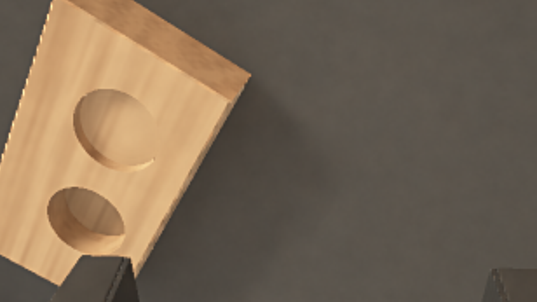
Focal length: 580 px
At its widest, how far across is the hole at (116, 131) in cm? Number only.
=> 2
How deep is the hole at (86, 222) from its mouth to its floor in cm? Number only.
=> 1
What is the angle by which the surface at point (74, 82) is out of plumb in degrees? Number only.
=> 90
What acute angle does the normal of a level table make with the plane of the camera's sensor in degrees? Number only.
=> 60
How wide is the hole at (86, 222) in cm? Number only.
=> 2
